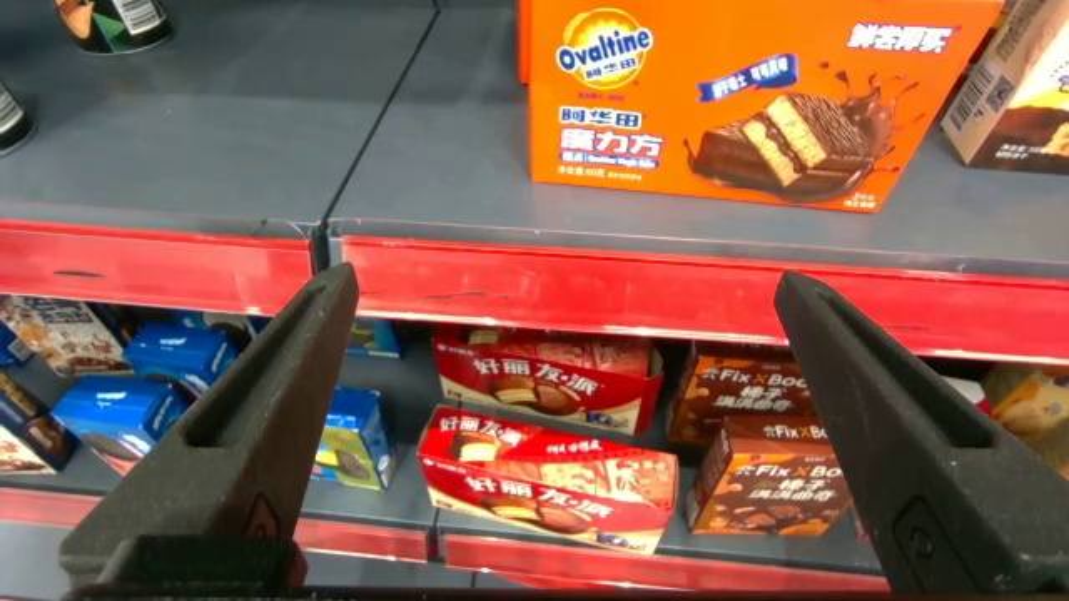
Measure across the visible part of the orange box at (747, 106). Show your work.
Physical span ≈ 17.0 cm
Edges: (528, 106), (941, 106)
Span in pixels = 941 - 528 = 413 px
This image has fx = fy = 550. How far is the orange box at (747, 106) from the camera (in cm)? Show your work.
Depth = focal length * physical span / span in pixels = 550 * 17.0 / 413 = 22.6 cm
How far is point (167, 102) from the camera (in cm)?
35.0
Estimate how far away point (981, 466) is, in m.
0.07
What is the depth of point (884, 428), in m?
0.09
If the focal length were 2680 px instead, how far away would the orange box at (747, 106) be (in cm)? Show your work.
Depth = focal length * physical span / span in pixels = 2680 * 17.0 / 413 = 110.3 cm
